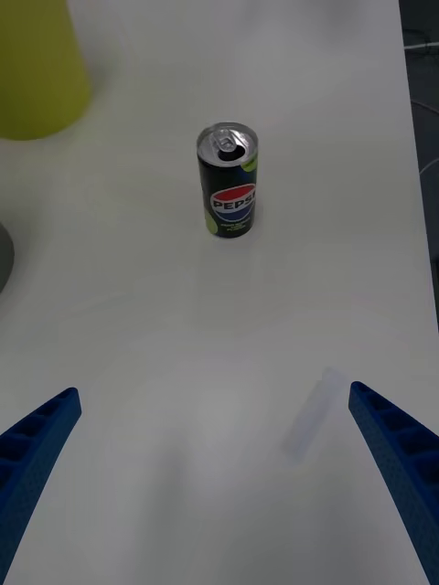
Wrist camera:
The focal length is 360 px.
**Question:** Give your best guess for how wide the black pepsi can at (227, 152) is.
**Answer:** About 48 millimetres.

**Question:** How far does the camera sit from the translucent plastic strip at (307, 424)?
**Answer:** About 293 millimetres.

